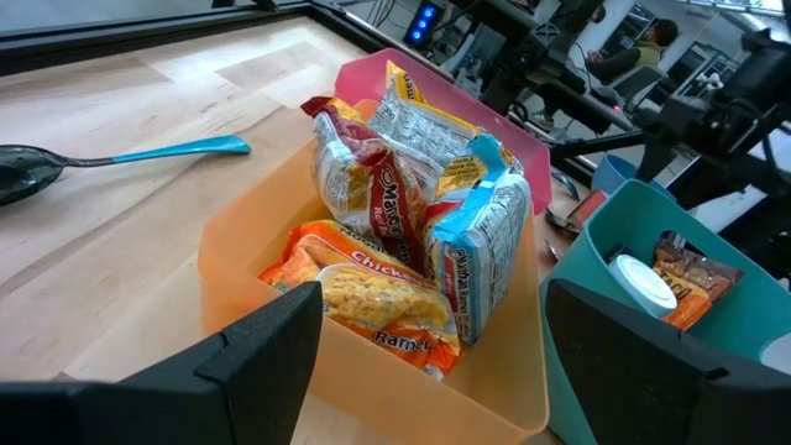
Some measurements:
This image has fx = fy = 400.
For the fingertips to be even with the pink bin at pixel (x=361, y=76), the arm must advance 40 cm.
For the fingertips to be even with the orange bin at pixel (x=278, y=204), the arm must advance 14 cm.
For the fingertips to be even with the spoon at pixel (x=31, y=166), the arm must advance 12 cm.
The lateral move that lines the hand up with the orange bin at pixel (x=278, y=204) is 8 cm left.
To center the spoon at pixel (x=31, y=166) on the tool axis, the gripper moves 22 cm left and 1 cm up.
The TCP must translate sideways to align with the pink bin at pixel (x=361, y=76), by 6 cm left.
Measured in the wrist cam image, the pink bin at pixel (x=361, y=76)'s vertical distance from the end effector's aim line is 6 cm up.
